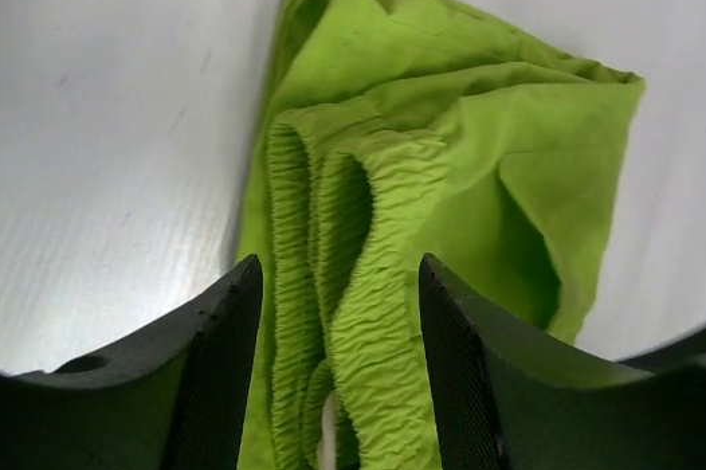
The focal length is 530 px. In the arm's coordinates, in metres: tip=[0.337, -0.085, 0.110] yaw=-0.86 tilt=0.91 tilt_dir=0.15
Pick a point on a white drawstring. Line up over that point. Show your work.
White drawstring: at (326, 453)
Where the gripper would land: (209, 212)
Offset right in the image ≈ 0.028 m
Offset up in the image ≈ -0.099 m
Image right, in the arm's axes = (cos(yaw), sin(yaw)) = (cos(-0.86), sin(-0.86)) = (0.652, -0.758)
Image up, in the arm's axes = (-sin(yaw), cos(yaw)) = (0.758, 0.652)
Move = offset right × image right + offset up × image up = 0.028 × (0.652, -0.758) + (-0.099) × (0.758, 0.652) = (-0.057, -0.086) m
Goal = tip + move = (0.337, -0.085) + (-0.057, -0.086) = (0.280, -0.171) m
Length of the move = √((-0.057)² + (-0.086)²) = 0.103 m
Lined up before moving (within 0.02 m)? 0.103 ≥ 0.02, so no
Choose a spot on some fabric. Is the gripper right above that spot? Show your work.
Fabric: at (457, 130)
Where the gripper would land: (209, 212)
Offset right in the image ≈ 0.098 m
Offset up in the image ≈ 0.034 m
Image right, in the arm's axes = (cos(yaw), sin(yaw)) = (cos(-0.86), sin(-0.86)) = (0.652, -0.758)
Image up, in the arm's axes = (-sin(yaw), cos(yaw)) = (0.758, 0.652)
Move = offset right × image right + offset up × image up = 0.098 × (0.652, -0.758) + 0.034 × (0.758, 0.652) = (0.090, -0.052) m
Goal = tip + move = (0.337, -0.085) + (0.090, -0.052) = (0.427, -0.137) m
Length of the move = √(0.090² + (-0.052)²) = 0.104 m
Lined up (within 0.02 m)? 0.104 ≥ 0.02, so no
